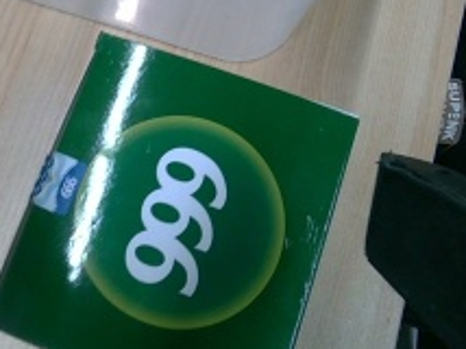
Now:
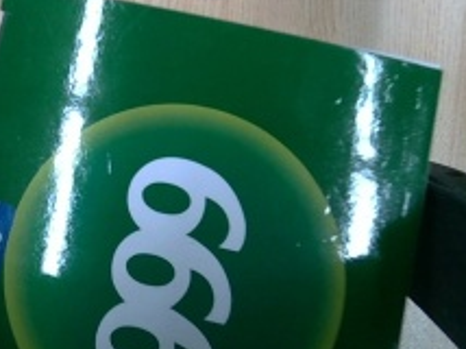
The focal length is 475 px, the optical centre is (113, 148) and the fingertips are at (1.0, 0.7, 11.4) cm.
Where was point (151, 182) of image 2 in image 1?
[172, 161]
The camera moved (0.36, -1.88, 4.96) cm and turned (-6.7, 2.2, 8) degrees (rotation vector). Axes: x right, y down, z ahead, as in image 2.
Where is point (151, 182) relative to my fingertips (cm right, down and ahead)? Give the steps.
Same point in image 1: (172, 161)
Lens distortion: small
Corrected for the turn = (172, 161) rotated by (6.7, -2.2, -8) degrees = (151, 98)
Parallax in y = 98 − 182 = -84 px
Pixels from centre = 98 − 148 = -50 px
Depth = (focal length × move down − pixels from centre × move ahead) ÷ parallax = (475 × (-1.88) − (-50) × 4.96) ÷ (-84) = (-893 − (-248)) ÷ (-84) = -645 ÷ (-84) = 7.7 cm
Right of the camera = (x − centre x) × depth ÷ focal length = (151 − 113) × 7.7 ÷ 475 = 0.6 cm
Down from the camera = (y − centre y) × depth ÷ focal length = (182 − 148) × 7.7 ÷ 475 = 0.6 cm
Offset = (right, down, depth) − fingertips = (0.6, 0.6, 7.7) − (1.0, 0.7, 11.4) = (-0.4, -0.1, -3.7) cm
Between the fingers? maybe
